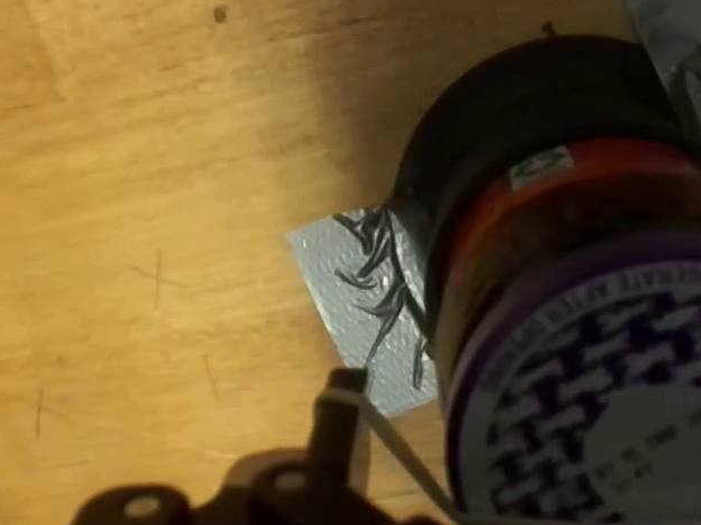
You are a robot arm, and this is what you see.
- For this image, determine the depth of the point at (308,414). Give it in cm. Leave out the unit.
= 28.3
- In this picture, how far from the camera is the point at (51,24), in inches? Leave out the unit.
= 10.0
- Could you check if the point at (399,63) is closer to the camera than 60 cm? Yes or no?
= Yes.
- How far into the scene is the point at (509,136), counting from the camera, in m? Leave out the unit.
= 0.187
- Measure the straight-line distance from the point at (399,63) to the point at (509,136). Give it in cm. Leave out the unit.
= 6.5
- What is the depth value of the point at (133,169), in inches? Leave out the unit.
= 10.4
